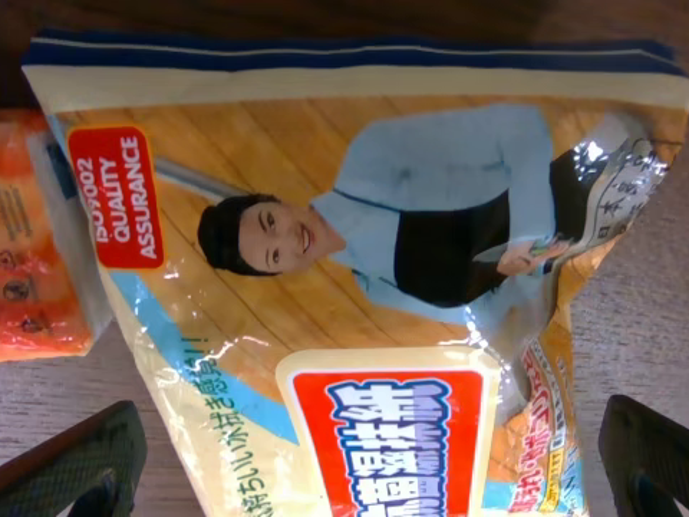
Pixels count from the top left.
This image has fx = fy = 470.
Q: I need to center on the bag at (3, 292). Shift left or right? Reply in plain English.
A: Left!
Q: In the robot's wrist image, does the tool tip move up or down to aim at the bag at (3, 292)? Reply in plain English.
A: Looks like up.
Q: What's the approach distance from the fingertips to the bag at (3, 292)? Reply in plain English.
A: 0.5 inches ahead.
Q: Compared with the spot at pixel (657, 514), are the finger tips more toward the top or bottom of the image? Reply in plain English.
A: The finger tips are nearer the top of the image than the spot at pixel (657, 514).
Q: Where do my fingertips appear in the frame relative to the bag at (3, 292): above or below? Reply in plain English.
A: In the frame, the fingertips are below the bag at (3, 292).
